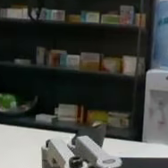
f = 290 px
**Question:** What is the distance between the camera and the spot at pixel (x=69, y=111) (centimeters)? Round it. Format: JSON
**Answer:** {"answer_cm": 215}

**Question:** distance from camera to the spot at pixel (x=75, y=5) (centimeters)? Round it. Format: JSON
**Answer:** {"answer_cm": 218}

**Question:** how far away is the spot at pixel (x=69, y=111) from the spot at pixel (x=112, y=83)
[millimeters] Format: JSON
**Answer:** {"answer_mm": 356}

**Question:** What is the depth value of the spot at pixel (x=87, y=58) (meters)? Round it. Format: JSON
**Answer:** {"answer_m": 2.08}

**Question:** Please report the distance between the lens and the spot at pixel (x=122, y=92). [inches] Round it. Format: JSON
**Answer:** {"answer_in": 82}

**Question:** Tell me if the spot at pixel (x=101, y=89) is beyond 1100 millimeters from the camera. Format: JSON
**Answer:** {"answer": true}

